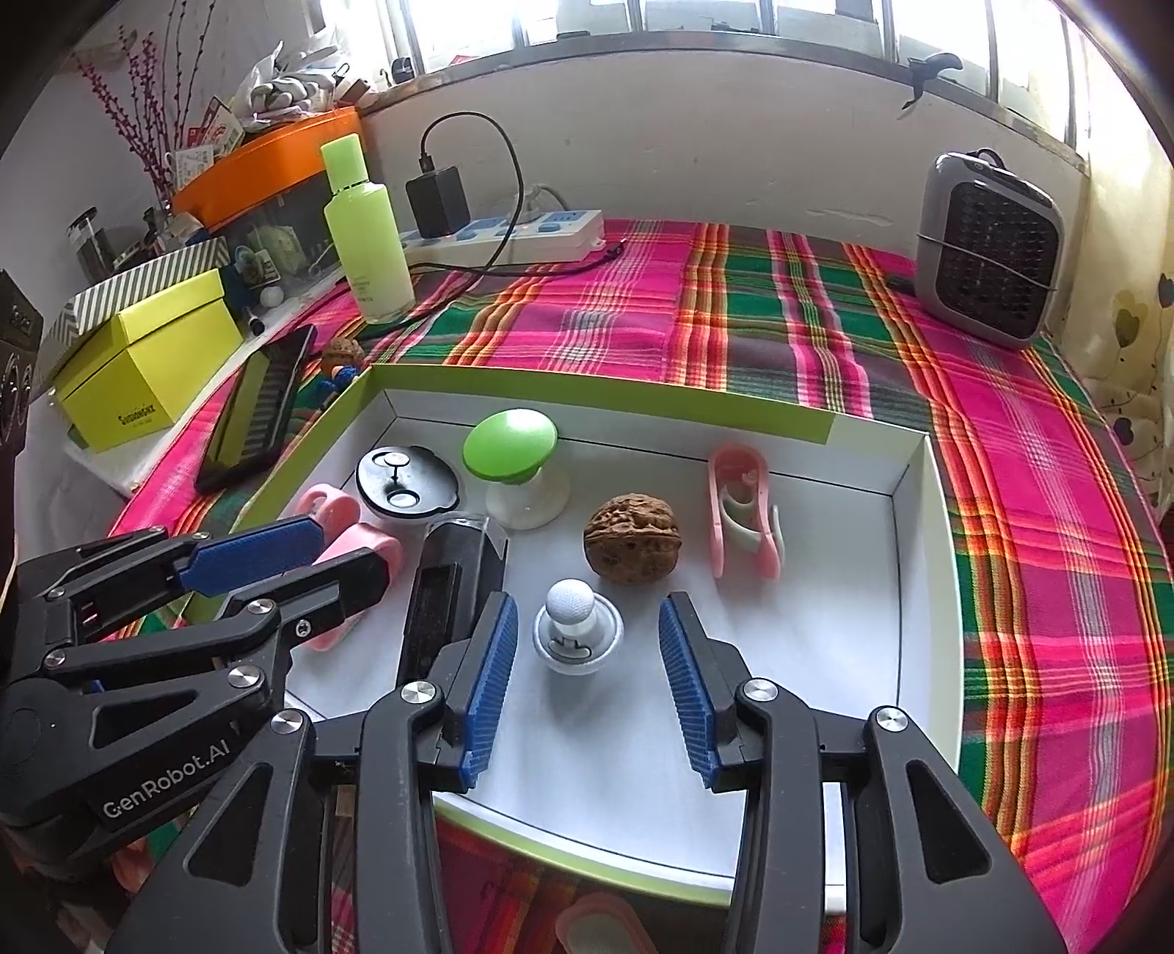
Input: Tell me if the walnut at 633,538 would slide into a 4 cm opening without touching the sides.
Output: yes
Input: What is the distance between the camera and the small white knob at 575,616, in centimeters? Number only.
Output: 11.1
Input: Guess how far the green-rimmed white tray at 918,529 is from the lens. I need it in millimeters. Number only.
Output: 121
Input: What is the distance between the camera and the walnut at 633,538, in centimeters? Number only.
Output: 12.9
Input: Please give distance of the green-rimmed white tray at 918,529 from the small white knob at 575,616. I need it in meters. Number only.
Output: 0.116
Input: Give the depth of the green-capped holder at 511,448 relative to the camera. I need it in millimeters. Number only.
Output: 149
